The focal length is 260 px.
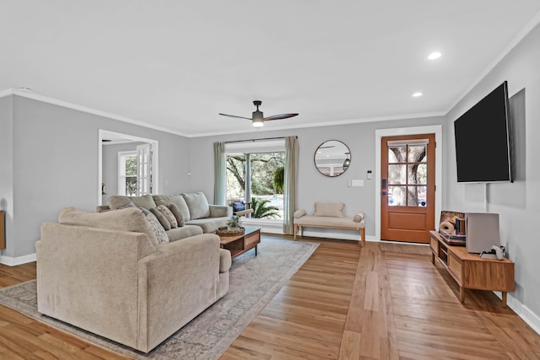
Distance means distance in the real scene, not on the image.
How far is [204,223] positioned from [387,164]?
370 cm

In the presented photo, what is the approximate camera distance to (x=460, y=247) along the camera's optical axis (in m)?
2.95

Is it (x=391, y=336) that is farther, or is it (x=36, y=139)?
(x=36, y=139)

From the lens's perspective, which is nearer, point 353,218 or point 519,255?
point 519,255

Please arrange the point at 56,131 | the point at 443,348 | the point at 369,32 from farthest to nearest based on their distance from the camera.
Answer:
the point at 56,131 → the point at 369,32 → the point at 443,348

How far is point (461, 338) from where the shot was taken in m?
2.02

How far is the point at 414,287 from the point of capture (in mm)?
2992

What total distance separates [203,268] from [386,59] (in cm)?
273

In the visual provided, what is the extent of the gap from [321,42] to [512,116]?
6.38 ft

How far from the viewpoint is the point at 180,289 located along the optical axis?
2.00 metres

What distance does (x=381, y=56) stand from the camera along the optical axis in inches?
105

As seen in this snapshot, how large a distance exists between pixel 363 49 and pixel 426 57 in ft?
2.41

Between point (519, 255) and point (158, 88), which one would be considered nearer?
point (519, 255)

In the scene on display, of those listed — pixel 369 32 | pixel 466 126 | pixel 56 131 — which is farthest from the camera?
pixel 56 131

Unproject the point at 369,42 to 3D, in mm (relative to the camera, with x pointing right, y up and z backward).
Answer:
(910, 1252, -2404)

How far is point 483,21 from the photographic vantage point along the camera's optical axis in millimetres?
2102

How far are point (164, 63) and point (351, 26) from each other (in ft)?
6.27

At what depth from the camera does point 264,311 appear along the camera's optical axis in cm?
243

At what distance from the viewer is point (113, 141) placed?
7.61 meters

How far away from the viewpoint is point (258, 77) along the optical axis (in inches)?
126

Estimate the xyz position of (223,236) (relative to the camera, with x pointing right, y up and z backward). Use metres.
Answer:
(-0.66, -0.80, -3.75)

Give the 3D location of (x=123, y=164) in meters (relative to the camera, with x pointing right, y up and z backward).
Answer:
(-4.29, 0.45, -7.74)

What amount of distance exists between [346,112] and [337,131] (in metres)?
0.75
